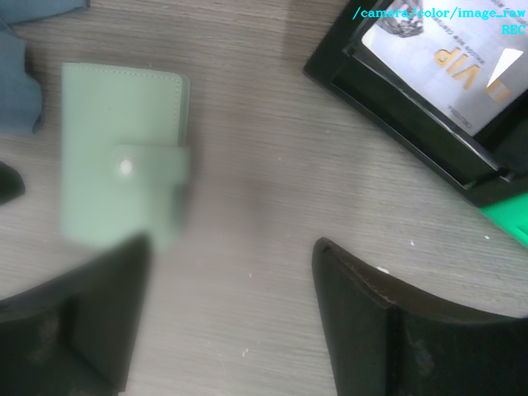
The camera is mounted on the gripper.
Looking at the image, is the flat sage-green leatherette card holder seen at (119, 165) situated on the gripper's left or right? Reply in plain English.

The flat sage-green leatherette card holder seen at (119, 165) lies to the gripper's left.

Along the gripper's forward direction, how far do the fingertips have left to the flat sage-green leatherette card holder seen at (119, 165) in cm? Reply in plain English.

For the fingertips to be even with the flat sage-green leatherette card holder seen at (119, 165), the arm must advance 6 cm.

